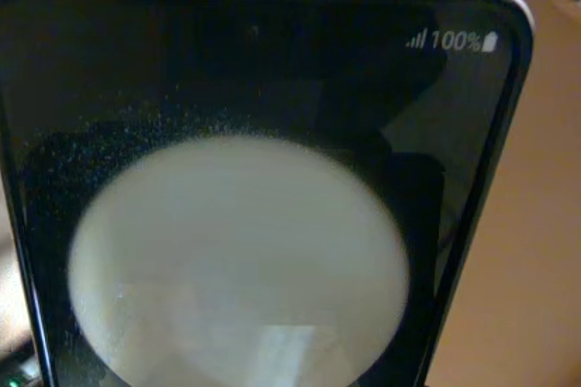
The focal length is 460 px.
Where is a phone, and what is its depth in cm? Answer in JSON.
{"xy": [251, 137], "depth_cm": 6.7}
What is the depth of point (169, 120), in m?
0.066
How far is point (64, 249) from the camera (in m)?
0.075
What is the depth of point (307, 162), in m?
0.069
